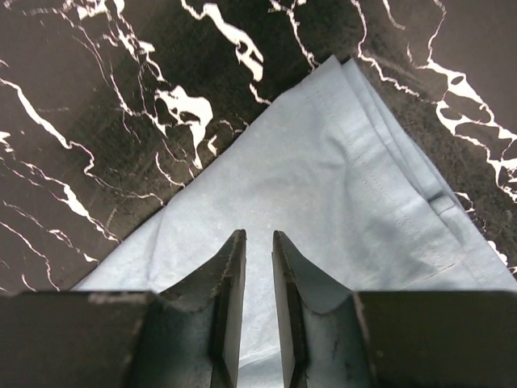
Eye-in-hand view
Along the approach direction, how far is the cloth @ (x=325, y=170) past the fingertips? In centimeters, please. Leave out the unit.
7
Is the gripper lined up with the cloth to within 2.2 centimetres? Write 1 for yes and 0 for no.
0
